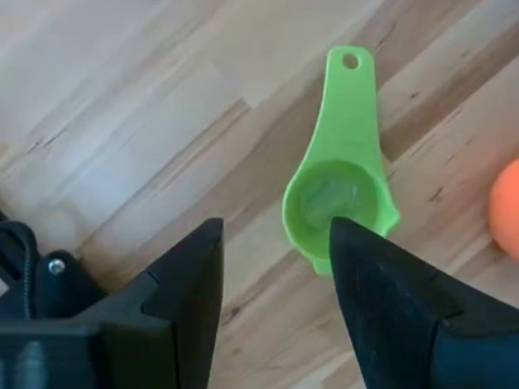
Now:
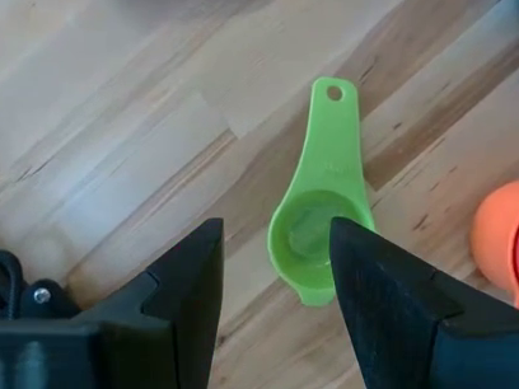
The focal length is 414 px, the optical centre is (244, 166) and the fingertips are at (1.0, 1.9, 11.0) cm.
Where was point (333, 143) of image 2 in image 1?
[349, 112]
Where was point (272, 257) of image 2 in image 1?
[287, 229]
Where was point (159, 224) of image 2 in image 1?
[171, 197]
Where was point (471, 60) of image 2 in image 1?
[492, 26]
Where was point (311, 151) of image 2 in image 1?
[326, 122]
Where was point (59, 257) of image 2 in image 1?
[72, 229]
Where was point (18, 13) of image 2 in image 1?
out of view
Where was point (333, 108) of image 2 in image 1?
[349, 77]
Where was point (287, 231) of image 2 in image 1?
[301, 203]
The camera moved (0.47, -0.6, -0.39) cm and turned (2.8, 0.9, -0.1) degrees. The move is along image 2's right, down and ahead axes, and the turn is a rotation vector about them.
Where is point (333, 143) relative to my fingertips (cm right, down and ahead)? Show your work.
In image 1: (349, 112)
Lens distortion: small
Corrected for the turn = (349, 112) rotated by (-2.8, -0.9, 0.1) degrees = (342, 133)
Shift in y = 133 - 143 = -10 px
Pixels from centre = 133 - 166 = -33 px
Depth = (focal length * move down - pixels from centre * move ahead) / shift = (414 * (-0.6) - (-33) * (-0.39)) / (-10) = (-248.4 - 12.87) / (-10) = -261.27 / (-10) = 26.1 cm
Right of the camera = (x - centre x) * depth / focal length = (333 - 244) * 26.1 / 414 = 5.6 cm
Down from the camera = (y - centre y) * depth / focal length = (143 - 166) * 26.1 / 414 = -1.5 cm
Offset = (right, down, depth) - fingertips = (5.6, -1.5, 26.1) - (1.0, 1.9, 11.0) = (4.6, -3.4, 15.1) cm
Is that point where the fingertips would close? no
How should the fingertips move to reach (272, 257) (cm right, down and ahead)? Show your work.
In image 1: (287, 229)
Lens distortion: small
Corrected for the turn = (287, 229) rotated by (-2.8, -0.9, 0.1) degrees = (281, 250)
Shift in x = 281 - 272 = 9 px, too small to triangulate
Depth by eye ≈ 24.8 cm
Right of the camera = (x - centre x) * depth / focal length = (272 - 244) * 24.8 / 414 = 1.7 cm
Down from the camera = (y - centre y) * depth / focal length = (257 - 166) * 24.8 / 414 = 5.5 cm
Offset = (right, down, depth) - fingertips = (1.7, 5.5, 24.8) - (1.0, 1.9, 11.0) = (0.7, 3.6, 13.8) cm
Is that point where the fingertips would close? no
